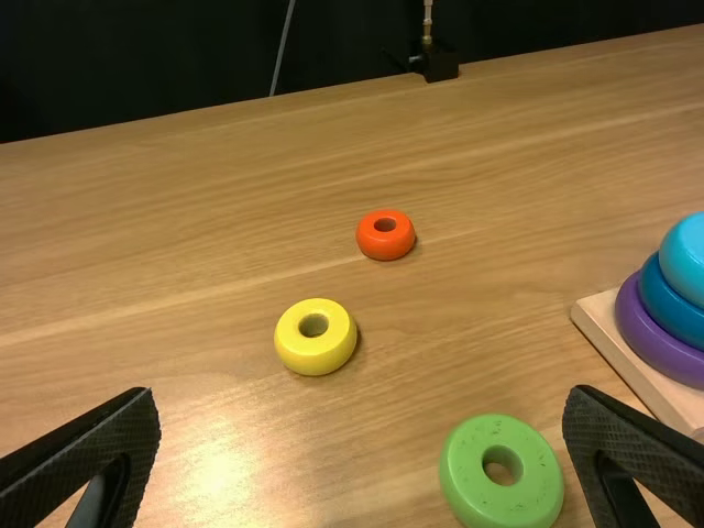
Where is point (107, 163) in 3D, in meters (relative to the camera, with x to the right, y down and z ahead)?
(-0.272, -0.108, 0.467)

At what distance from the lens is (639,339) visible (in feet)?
0.698

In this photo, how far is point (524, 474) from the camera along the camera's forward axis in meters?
0.181

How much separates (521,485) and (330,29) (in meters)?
0.664

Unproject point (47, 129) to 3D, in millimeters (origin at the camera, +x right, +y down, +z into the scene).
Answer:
(-455, -197, 630)

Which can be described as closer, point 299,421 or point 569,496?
point 569,496

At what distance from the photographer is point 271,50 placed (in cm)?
63.8

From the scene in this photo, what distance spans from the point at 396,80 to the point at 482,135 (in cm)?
19.2

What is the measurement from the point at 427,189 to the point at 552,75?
1.048 ft

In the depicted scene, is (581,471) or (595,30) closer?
(581,471)

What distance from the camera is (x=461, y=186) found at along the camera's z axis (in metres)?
0.381

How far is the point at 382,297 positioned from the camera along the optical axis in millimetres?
290

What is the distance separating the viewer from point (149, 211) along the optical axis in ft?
1.280

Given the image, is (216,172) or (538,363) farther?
(216,172)

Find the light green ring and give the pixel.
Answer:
(484,501)

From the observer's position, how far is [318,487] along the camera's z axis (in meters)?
0.202

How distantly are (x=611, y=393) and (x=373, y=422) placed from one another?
0.127 metres

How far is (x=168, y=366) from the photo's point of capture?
261mm
